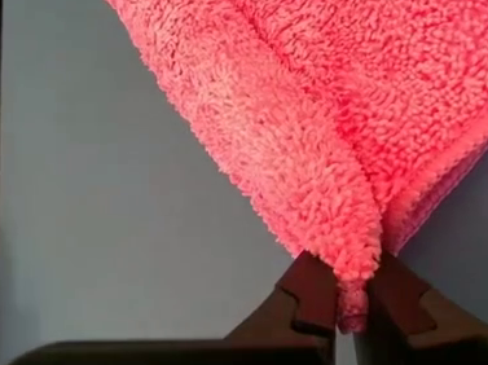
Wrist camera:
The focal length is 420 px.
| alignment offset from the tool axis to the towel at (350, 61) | 0.01 m to the right, then 0.05 m up |
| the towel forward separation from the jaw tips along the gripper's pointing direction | 0.03 m |
